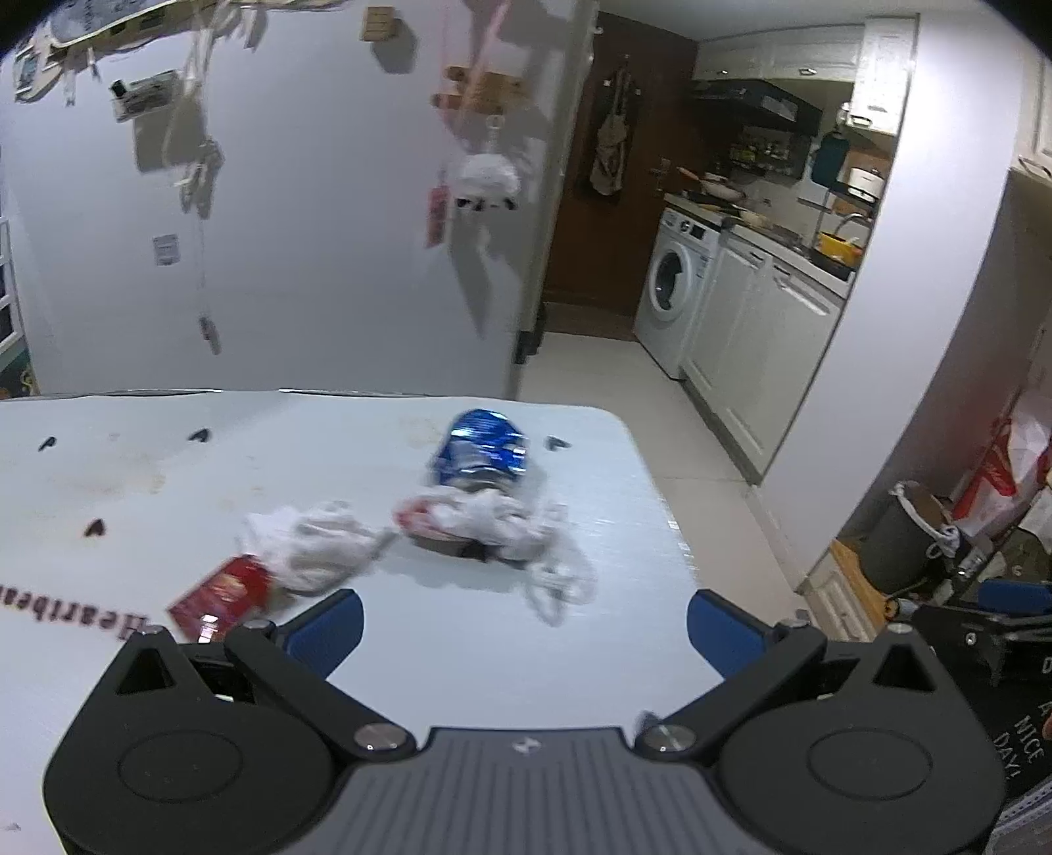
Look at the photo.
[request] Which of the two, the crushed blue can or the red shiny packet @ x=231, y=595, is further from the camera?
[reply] the crushed blue can
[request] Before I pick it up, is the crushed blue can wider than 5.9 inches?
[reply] no
